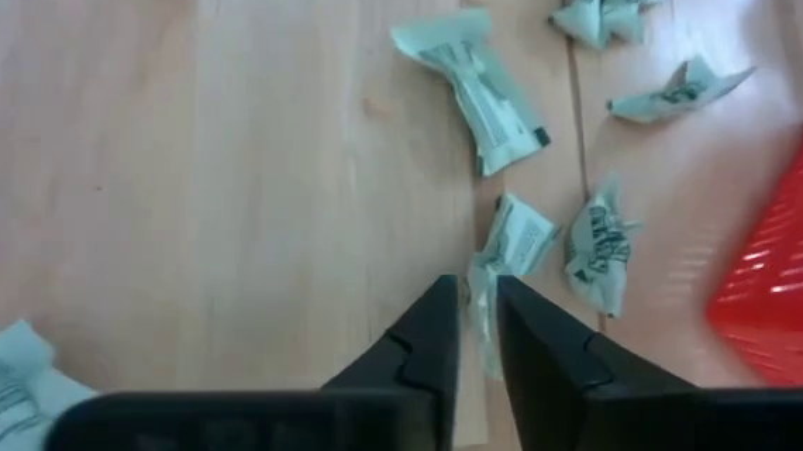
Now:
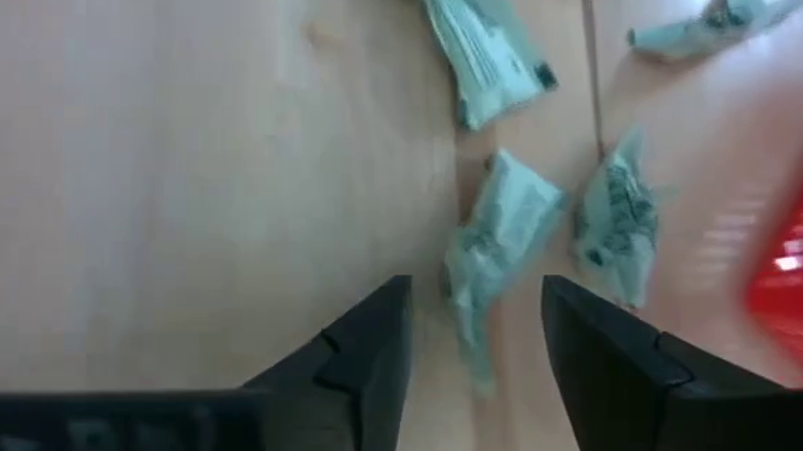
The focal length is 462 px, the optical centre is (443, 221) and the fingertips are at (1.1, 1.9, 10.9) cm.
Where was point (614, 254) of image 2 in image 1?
[596, 274]
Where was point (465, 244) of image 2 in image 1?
[482, 265]
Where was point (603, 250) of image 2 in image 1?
[587, 270]
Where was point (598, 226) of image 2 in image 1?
[583, 252]
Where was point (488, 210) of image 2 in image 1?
[499, 239]
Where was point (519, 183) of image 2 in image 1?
[521, 218]
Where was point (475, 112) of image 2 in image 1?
[488, 164]
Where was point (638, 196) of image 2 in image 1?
[615, 230]
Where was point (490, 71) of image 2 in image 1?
[500, 132]
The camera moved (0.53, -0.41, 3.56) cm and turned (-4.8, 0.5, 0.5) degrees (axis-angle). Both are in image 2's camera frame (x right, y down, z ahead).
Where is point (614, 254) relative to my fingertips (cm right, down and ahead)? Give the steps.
Same point in image 1: (596, 274)
Lens distortion: small
Without the rotation = (596, 274) rotated by (4.8, -0.5, -0.5) degrees = (591, 234)
Parallax in x = 591 - 614 = -23 px
Pixels from centre = 591 - 443 = 148 px
Depth = (focal length * move right - pixels from centre * move ahead) / parallax = (462 * 0.53 - 148 * 3.56) / (-23) = (244.86 - 526.88) / (-23) = -282.02 / (-23) = 12.3 cm
Right of the camera = (x - centre x) * depth / focal length = (614 - 443) * 12.3 / 462 = 4.6 cm
Down from the camera = (y - centre y) * depth / focal length = (254 - 221) * 12.3 / 462 = 0.9 cm
Offset = (right, down, depth) - fingertips = (4.6, 0.9, 12.3) - (1.1, 1.9, 10.9) = (3.5, -1.0, 1.4) cm
Between the fingers? no
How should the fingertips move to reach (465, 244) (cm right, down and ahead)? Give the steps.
Same point in image 1: (482, 265)
Lens distortion: small
Without the rotation = (482, 265) rotated by (4.8, -0.5, -0.5) degrees = (478, 226)
Parallax in y = 226 - 244 = -18 px
Pixels from centre = 226 - 221 = 5 px
Depth = (focal length * move down - pixels from centre * move ahead) / parallax = (462 * (-0.41) - 5 * 3.56) / (-18) = (-189.42 - 17.8) / (-18) = -207.22 / (-18) = 11.5 cm
Right of the camera = (x - centre x) * depth / focal length = (465 - 443) * 11.5 / 462 = 0.5 cm
Down from the camera = (y - centre y) * depth / focal length = (244 - 221) * 11.5 / 462 = 0.6 cm
Offset = (right, down, depth) - fingertips = (0.5, 0.6, 11.5) - (1.1, 1.9, 10.9) = (-0.6, -1.3, 0.6) cm
Between the fingers? maybe
